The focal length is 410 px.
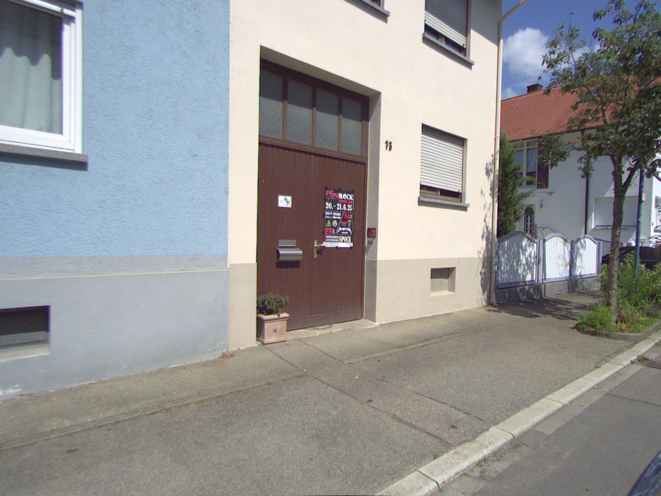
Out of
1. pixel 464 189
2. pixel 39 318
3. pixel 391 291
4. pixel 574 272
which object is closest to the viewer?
pixel 39 318

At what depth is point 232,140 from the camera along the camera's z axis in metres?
4.75

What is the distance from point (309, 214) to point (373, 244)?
4.18ft

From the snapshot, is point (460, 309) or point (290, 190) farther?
point (460, 309)

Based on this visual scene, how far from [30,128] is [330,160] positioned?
3.53 metres

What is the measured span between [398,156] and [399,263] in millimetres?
1679

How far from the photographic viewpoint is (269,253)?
5.44 metres

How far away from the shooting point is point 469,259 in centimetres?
809

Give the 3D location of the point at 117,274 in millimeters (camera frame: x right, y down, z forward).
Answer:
(-2023, 244, 3991)

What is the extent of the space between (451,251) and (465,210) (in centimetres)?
89

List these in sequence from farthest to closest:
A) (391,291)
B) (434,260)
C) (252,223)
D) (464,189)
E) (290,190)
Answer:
1. (464,189)
2. (434,260)
3. (391,291)
4. (290,190)
5. (252,223)

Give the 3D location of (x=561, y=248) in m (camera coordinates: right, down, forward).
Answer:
(6.31, 0.00, 10.94)

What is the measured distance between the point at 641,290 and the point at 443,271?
444 centimetres

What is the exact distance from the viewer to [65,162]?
12.3ft

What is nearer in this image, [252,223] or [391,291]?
[252,223]

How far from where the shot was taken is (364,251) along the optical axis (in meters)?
6.56

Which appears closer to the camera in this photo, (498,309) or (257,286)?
(257,286)

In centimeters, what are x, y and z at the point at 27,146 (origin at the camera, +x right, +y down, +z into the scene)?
(-252, -82, 352)

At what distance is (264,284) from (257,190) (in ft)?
3.82

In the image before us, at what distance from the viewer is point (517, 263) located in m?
9.50

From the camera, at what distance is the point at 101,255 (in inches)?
154

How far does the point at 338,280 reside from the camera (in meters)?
6.30

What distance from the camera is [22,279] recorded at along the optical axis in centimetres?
351
